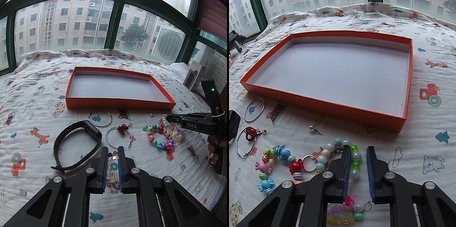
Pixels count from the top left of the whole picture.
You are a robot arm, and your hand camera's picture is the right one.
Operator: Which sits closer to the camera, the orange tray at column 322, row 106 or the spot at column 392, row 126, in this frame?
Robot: the spot at column 392, row 126
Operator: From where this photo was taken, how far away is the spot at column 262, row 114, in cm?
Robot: 18.4 centimeters
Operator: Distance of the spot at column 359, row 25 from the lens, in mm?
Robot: 322 millimeters
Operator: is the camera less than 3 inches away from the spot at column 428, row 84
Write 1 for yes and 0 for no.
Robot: 0
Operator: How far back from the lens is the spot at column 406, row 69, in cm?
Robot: 18.8 centimeters
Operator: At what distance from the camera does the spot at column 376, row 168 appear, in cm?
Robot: 8.5 centimeters
